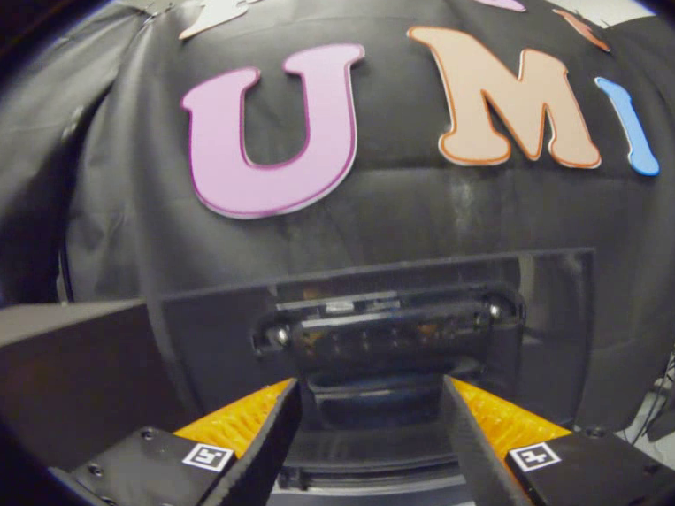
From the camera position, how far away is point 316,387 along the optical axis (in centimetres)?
19.4

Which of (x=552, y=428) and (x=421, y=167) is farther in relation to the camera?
(x=421, y=167)

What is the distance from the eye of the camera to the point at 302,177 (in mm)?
391

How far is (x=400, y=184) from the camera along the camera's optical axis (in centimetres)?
37.3

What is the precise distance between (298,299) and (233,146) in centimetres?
33.7

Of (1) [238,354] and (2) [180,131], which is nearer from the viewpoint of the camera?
(1) [238,354]

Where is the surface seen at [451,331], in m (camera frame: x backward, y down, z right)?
(-0.178, 0.060, 0.076)

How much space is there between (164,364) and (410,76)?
0.512 metres

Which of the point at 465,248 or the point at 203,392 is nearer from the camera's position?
the point at 203,392

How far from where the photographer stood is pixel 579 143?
0.326 metres

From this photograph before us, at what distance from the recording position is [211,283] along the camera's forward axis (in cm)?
43.5

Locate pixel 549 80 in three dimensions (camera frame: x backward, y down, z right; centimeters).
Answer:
(-31.7, -36.8, 35.1)

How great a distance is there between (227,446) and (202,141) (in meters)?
0.480

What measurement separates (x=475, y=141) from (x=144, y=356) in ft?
1.563

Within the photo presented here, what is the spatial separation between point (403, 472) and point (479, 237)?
346 mm

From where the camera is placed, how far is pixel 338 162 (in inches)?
14.91

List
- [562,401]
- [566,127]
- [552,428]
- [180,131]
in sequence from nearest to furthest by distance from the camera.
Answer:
[552,428] → [562,401] → [566,127] → [180,131]

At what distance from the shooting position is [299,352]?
0.193m

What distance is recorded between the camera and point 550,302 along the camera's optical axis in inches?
6.77

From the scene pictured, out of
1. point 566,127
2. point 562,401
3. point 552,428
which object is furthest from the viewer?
point 566,127

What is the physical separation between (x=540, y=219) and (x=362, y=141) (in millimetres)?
291

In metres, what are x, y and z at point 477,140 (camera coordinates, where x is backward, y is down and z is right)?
(-0.342, -0.185, 0.186)

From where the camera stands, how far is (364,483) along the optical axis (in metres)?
0.186
